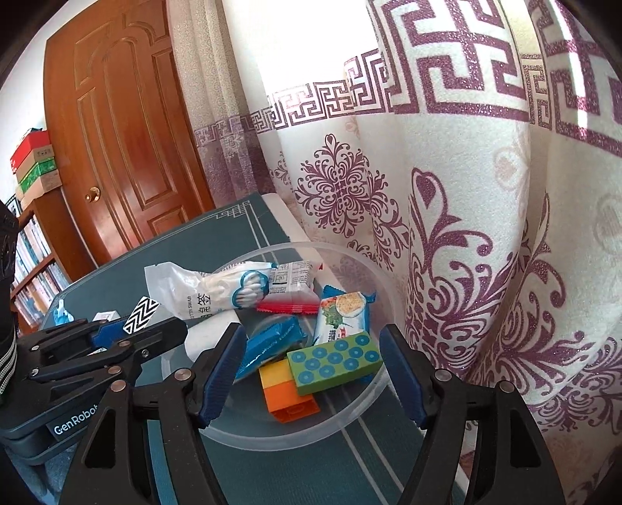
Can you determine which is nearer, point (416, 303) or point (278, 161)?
point (416, 303)

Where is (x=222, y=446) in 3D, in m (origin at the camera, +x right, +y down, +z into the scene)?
(-0.072, 0.148, 0.140)

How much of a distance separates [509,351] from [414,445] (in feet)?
0.350

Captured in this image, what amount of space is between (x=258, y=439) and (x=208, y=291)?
14.2cm

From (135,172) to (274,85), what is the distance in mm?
933

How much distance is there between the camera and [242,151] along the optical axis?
0.520m

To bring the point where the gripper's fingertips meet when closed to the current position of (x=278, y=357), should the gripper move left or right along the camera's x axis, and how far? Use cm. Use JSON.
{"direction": "left", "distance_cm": 2.6}

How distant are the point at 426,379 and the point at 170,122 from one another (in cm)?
112.6

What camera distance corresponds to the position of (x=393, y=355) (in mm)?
92

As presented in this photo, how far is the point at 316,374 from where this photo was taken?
138 mm

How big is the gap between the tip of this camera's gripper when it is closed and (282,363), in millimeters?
56

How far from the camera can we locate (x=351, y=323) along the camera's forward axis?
0.193 metres

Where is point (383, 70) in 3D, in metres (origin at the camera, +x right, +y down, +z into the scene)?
(0.047, -0.127, 0.114)

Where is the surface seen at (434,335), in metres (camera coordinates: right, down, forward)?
(0.060, 0.035, 0.102)

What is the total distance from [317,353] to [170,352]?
0.145m

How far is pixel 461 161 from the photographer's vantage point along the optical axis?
5.6cm

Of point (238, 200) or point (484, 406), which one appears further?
point (238, 200)

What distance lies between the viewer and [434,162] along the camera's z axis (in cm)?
6.5

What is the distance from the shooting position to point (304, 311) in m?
0.235

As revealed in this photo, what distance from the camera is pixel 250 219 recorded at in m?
0.458

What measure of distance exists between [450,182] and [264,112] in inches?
17.85

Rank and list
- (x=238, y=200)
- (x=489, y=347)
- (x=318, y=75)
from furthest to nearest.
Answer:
1. (x=238, y=200)
2. (x=318, y=75)
3. (x=489, y=347)

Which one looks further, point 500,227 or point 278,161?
point 278,161

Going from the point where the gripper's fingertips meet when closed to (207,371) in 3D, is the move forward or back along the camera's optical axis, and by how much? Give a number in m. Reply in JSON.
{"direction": "back", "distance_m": 0.052}

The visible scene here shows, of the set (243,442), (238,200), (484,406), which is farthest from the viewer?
(238,200)

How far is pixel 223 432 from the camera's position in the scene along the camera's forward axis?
121mm

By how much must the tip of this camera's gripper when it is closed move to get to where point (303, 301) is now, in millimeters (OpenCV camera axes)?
(-10, 2, 108)
